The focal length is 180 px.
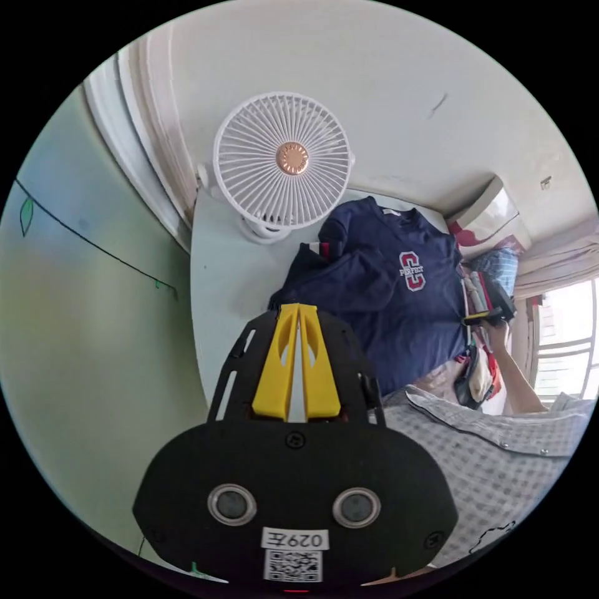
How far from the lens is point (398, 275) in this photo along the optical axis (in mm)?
478

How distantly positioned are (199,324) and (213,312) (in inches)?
1.56

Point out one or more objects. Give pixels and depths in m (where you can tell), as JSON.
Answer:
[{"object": "dark blue sweatshirt", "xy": [387, 293], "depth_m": 0.452}, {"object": "green wall", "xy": [93, 324]}, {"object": "white desk fan", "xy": [284, 163]}, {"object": "pale table", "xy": [231, 293], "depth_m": 0.370}]

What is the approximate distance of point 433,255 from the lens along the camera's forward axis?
535mm

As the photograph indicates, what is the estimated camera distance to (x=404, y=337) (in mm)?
453

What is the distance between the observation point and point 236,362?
77mm

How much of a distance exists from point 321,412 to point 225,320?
34.4cm

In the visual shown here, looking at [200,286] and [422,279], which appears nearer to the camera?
[200,286]

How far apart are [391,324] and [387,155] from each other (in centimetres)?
49.1

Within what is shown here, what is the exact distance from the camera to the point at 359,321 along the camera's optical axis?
0.430m

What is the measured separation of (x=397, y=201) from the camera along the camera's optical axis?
1.762ft

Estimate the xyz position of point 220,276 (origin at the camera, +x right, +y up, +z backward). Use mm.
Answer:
(-182, 63, -370)

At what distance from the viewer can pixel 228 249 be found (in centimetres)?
38.1

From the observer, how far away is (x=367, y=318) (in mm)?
437

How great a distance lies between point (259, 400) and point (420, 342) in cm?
56.3

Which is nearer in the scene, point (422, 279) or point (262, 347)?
point (262, 347)

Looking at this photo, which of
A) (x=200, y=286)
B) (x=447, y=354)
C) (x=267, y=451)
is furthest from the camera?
(x=447, y=354)

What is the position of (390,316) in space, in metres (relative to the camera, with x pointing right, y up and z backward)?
(0.249, -0.032, -0.454)
